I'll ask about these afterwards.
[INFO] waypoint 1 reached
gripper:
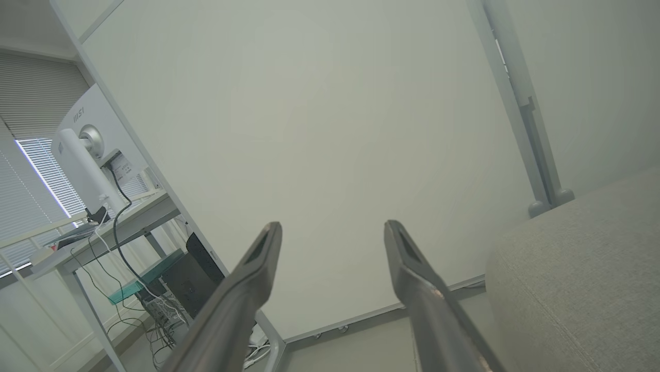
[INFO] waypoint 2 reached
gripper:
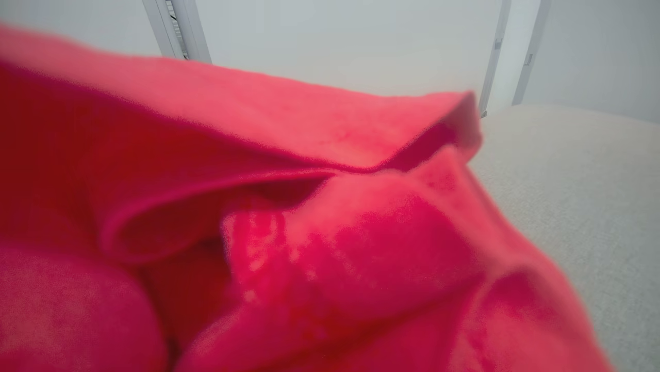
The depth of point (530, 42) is 30.7 in.
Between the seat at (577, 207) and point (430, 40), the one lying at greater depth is point (430, 40).
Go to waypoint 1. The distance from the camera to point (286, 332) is 36.8 in.
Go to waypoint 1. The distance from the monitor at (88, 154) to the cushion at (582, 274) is 48.0 in.
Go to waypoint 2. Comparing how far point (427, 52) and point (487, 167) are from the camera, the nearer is point (487, 167).
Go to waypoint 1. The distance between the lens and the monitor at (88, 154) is 31.9 in.
